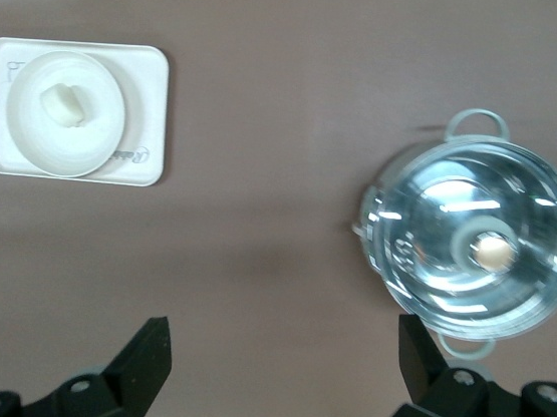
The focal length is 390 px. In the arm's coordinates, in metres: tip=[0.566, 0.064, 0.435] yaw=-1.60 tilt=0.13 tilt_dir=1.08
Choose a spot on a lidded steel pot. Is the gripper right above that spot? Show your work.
Lidded steel pot: at (474, 251)
Spot straight below the gripper: (333, 202)
Gap right in the image ≈ 0.158 m
Gap up in the image ≈ -0.030 m
Image right, in the arm's axes = (cos(yaw), sin(yaw)) = (cos(-1.60), sin(-1.60)) = (-0.029, -1.000)
Image up, in the arm's axes = (-sin(yaw), cos(yaw)) = (1.000, -0.029)
Move = gap right × image right + gap up × image up = 0.158 × (-0.029, -1.000) + (-0.030) × (1.000, -0.029) = (-0.035, -0.157) m
New position = tip + move = (0.566, 0.064) + (-0.035, -0.157) = (0.531, -0.093) m
Length of the move = √((-0.035)² + (-0.157)²) = 0.161 m
Lined up (within 0.02 m)? 0.161 ≥ 0.02, so no
